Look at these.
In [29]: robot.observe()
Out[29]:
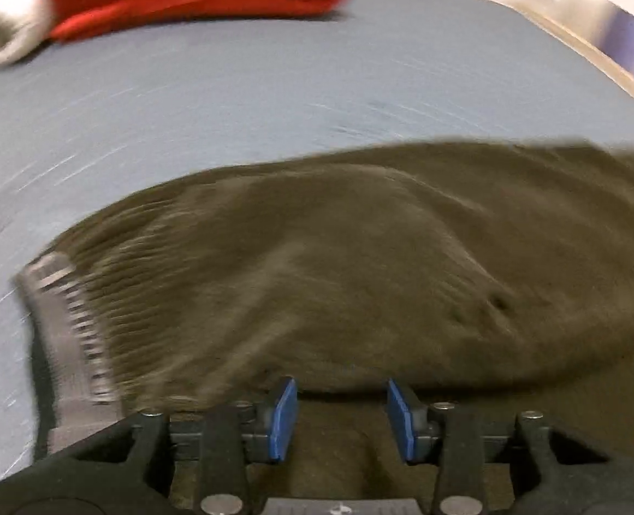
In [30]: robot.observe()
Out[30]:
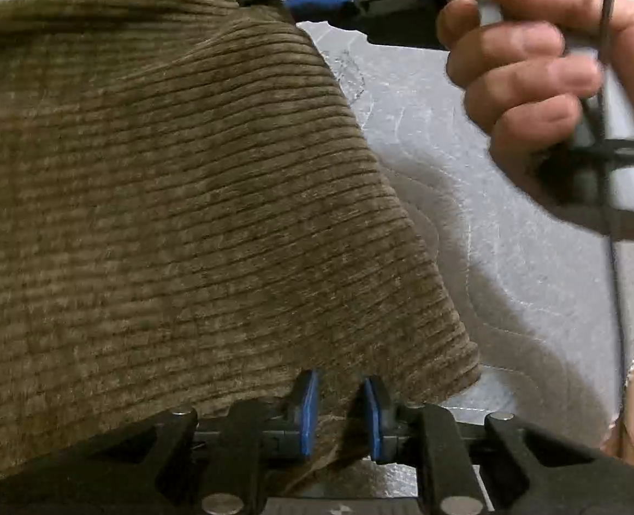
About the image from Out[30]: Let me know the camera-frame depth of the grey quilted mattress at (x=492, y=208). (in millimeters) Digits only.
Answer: 353
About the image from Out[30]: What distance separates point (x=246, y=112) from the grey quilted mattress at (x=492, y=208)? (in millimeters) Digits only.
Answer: 269
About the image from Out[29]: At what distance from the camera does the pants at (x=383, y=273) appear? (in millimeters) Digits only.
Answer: 273
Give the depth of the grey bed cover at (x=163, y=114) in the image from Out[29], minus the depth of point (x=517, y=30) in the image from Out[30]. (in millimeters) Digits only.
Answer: 321
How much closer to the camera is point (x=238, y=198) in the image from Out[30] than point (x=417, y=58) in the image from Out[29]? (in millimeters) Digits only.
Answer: 505
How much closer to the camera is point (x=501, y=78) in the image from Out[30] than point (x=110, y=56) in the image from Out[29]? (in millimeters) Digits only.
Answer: 439
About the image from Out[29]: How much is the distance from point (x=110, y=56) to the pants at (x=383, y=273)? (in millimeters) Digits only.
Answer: 626
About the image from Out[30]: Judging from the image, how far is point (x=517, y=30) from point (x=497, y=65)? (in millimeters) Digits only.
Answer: 18
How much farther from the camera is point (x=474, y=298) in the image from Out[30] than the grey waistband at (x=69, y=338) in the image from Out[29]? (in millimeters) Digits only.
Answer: 55
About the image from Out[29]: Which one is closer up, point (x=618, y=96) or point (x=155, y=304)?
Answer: point (x=155, y=304)
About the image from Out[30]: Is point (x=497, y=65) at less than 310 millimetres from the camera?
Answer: Yes
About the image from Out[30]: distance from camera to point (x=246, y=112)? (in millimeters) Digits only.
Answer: 168
